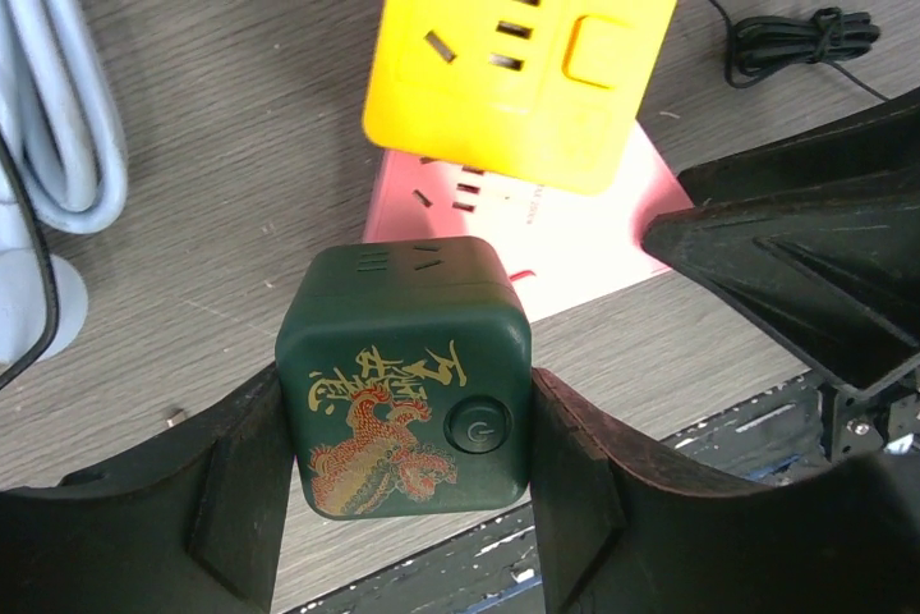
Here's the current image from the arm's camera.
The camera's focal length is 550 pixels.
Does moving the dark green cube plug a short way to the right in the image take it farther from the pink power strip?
No

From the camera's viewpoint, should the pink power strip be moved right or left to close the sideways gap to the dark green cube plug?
Left

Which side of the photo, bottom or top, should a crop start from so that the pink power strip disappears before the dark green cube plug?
Top

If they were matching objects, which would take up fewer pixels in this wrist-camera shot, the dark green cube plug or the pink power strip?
The pink power strip

